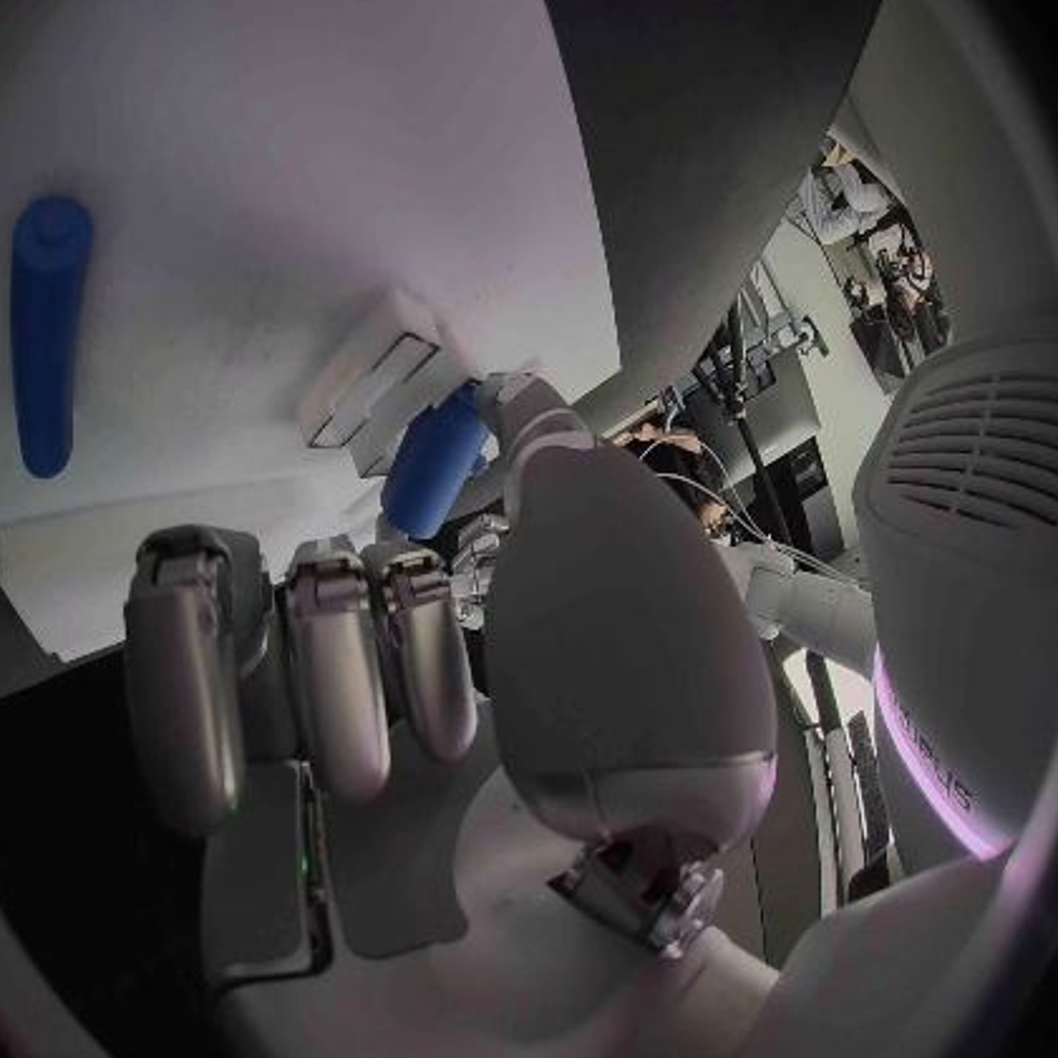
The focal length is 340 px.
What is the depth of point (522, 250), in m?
0.104
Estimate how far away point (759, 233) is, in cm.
17.0
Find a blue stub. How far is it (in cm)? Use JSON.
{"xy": [439, 449], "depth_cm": 13.1}
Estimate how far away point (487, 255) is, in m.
0.099
